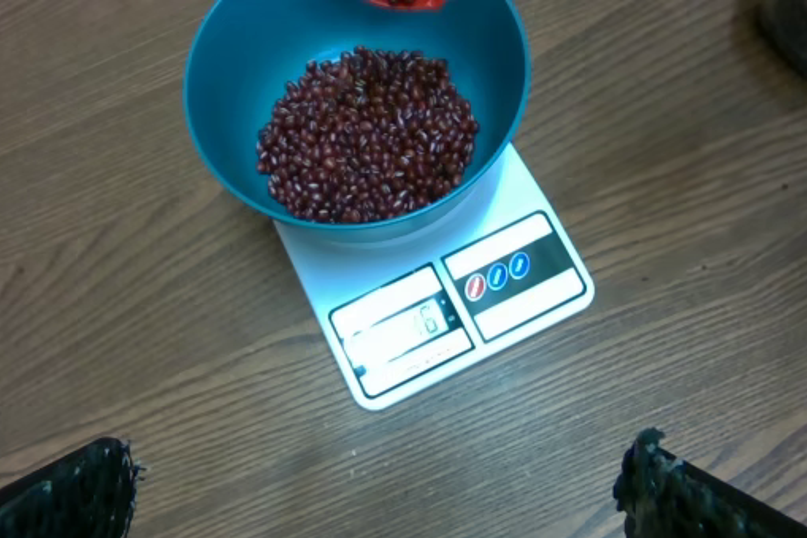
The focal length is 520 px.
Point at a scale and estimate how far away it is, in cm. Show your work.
Pixel: (433, 295)
Edges: (319, 321), (554, 213)
Span in pixels = sqrt((554 - 319)^2 + (321 - 213)^2) = 259 px
True span ≈ 15.1 cm
Distance from the camera = focal length * true span / span in pixels = 520 * 15.1 / 259 = 30.3 cm
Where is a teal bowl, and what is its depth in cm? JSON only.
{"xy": [260, 38], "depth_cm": 28.8}
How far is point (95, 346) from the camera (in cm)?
32.6
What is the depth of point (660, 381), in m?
0.292
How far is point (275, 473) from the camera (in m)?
0.296
